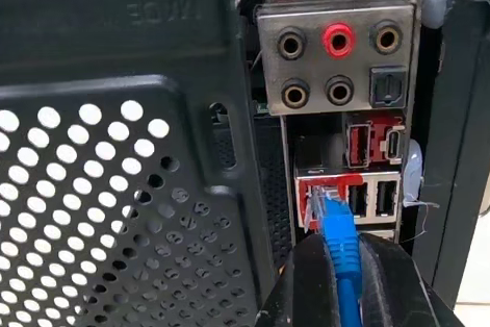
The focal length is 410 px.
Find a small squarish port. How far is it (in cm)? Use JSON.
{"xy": [385, 186], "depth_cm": 12.5}
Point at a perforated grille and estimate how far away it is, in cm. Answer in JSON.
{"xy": [110, 267], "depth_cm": 13.6}
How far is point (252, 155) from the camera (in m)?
0.116
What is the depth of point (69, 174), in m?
0.114
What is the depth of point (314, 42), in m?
0.102
